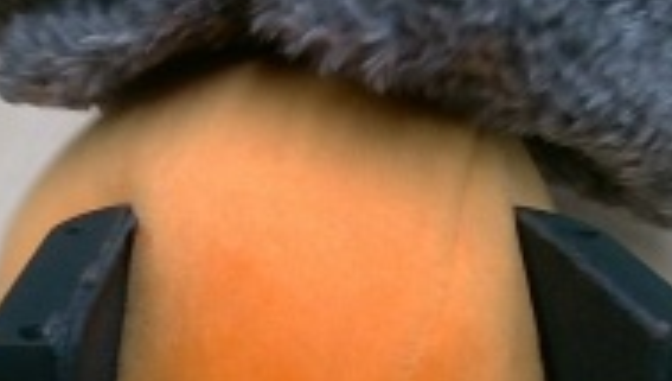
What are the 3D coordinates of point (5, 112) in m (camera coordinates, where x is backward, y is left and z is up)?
(-0.294, 0.131, 0.031)

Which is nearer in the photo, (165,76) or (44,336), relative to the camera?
(44,336)

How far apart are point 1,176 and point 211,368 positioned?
221 millimetres

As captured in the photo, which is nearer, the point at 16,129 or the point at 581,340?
the point at 581,340

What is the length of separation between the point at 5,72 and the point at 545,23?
77mm

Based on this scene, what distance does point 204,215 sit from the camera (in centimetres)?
8.5

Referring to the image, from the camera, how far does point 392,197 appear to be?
0.319ft

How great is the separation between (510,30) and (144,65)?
0.050 meters

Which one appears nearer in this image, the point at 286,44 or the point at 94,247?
the point at 94,247

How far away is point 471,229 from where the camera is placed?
0.301 feet

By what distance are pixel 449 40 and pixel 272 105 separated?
0.026m

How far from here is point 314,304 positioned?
8.1cm

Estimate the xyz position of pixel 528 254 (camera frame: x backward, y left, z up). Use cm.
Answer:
(-9.6, -2.3, -0.8)

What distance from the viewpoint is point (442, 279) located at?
8.7 cm

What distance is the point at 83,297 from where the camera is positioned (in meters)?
0.071

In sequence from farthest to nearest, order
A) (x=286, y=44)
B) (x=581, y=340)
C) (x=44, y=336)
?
(x=286, y=44) → (x=581, y=340) → (x=44, y=336)

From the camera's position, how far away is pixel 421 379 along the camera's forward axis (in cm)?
8.1

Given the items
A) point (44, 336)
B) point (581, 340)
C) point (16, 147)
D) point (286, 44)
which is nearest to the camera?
point (44, 336)

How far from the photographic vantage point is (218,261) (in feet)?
0.271

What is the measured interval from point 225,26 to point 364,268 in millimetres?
43

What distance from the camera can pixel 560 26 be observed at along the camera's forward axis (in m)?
0.107

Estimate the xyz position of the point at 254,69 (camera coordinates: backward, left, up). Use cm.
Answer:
(-11.2, 1.2, 1.8)

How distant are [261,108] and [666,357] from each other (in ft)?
0.199
